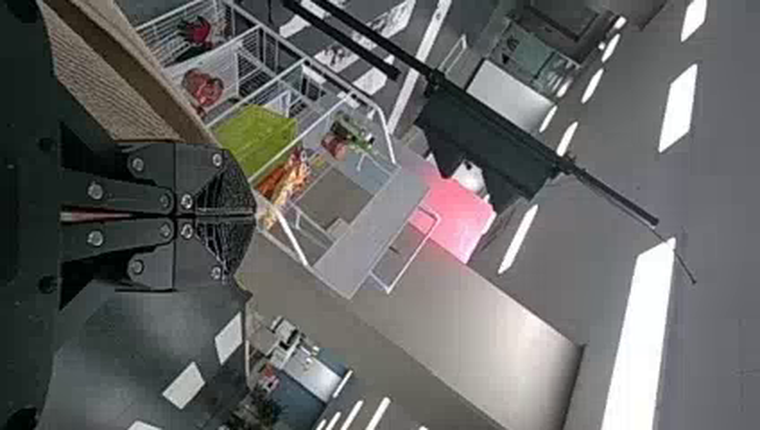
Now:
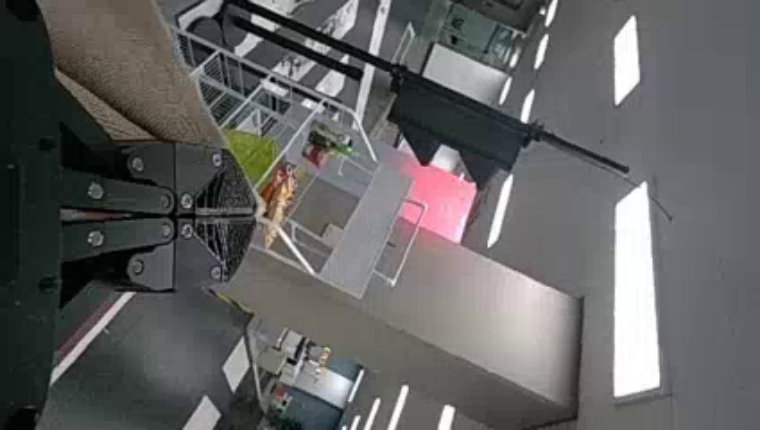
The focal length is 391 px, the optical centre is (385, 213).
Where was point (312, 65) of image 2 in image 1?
[356, 59]
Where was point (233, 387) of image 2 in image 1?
[222, 360]
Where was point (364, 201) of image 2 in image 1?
[375, 201]
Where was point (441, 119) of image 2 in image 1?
[470, 133]
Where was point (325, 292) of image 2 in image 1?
[319, 286]
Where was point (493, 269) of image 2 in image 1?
[496, 297]
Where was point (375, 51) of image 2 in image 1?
[423, 56]
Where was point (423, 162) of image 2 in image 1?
[445, 174]
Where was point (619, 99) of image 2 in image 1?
[663, 146]
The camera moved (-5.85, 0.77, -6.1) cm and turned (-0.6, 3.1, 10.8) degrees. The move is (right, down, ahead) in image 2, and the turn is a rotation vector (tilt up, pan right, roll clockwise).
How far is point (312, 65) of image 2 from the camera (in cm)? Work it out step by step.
In image 1: (356, 59)
Lens distortion: small
With the camera's turn undone = (356, 59) rotated by (0.6, -3.1, -10.8) degrees = (305, 63)
Parallax in x = 305 - 312 = -7 px, too small to triangulate
Depth by eye ≈ 393.2 cm
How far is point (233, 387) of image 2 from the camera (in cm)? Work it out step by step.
In image 1: (222, 360)
Lens distortion: small
With the camera's turn undone = (222, 360) rotated by (0.6, -3.1, -10.8) degrees = (228, 389)
Parallax in x = 228 - 233 = -5 px, too small to triangulate
Depth by eye ≈ 713.4 cm
